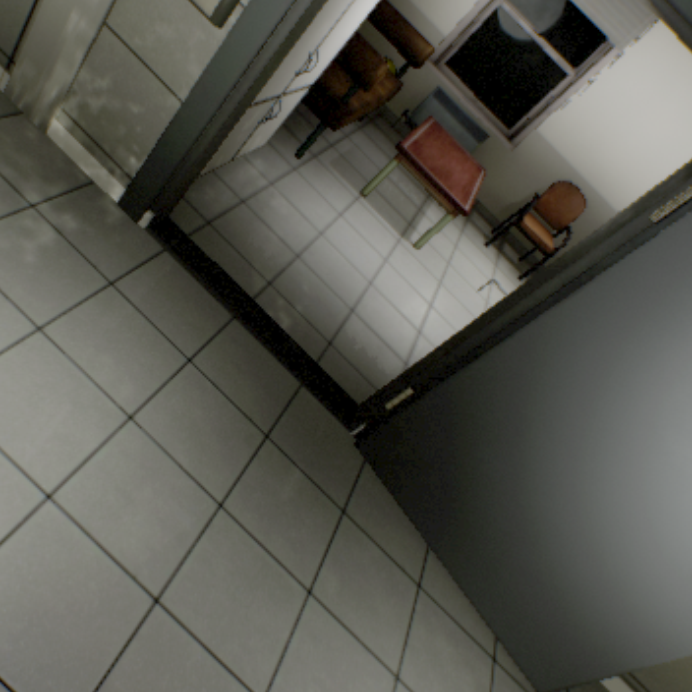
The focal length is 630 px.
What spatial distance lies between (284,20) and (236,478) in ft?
6.20

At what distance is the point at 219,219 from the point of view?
12.2 feet

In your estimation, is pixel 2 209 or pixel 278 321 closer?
pixel 2 209

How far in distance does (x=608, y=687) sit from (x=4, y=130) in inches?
167

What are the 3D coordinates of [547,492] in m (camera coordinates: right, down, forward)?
(0.84, 0.63, 2.89)

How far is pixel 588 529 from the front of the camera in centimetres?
285

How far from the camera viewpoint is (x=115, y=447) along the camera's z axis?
2247mm

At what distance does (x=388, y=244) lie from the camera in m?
5.27

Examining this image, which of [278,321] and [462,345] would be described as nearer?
[462,345]

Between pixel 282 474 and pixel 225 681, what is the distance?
3.10 ft

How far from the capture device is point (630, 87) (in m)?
6.84

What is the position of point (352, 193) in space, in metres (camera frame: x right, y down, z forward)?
(0.02, -1.28, 5.41)

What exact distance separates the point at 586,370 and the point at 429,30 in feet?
18.1

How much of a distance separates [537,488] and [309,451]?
1.01m

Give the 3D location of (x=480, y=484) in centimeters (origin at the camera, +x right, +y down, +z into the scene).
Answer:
(59, 64, 301)

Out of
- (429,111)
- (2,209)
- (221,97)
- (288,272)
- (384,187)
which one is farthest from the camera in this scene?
(429,111)

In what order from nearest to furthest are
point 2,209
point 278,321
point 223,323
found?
point 2,209 → point 223,323 → point 278,321

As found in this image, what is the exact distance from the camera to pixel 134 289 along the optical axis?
9.27ft

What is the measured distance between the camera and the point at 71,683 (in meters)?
1.68

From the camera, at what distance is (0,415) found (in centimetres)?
198

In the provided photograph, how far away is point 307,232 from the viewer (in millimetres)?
4401

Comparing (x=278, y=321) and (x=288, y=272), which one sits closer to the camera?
(x=278, y=321)

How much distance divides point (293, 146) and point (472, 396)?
3054 mm
